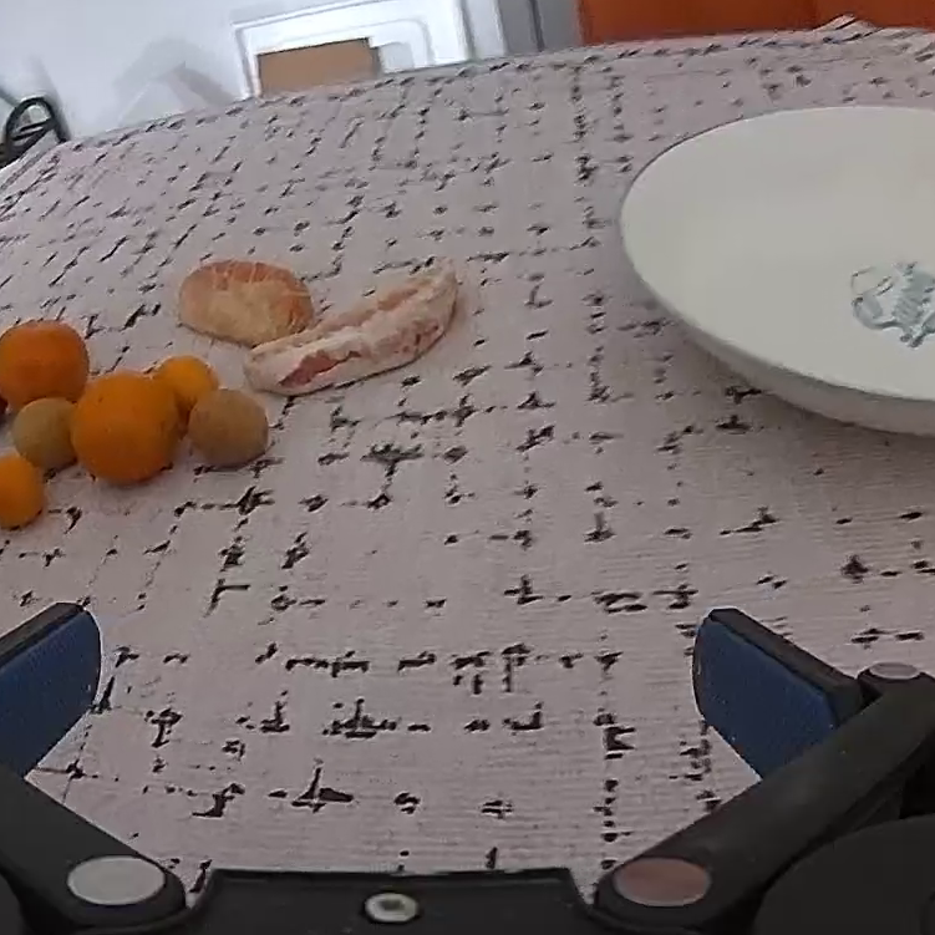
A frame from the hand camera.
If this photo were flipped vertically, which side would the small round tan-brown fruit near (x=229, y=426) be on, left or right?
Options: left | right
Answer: left
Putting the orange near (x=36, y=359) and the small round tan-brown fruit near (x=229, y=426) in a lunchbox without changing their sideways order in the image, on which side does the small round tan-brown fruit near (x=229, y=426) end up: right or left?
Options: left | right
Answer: right
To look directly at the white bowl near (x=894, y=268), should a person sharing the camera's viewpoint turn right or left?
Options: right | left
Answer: right
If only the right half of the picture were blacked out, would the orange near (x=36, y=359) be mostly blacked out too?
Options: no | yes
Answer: no
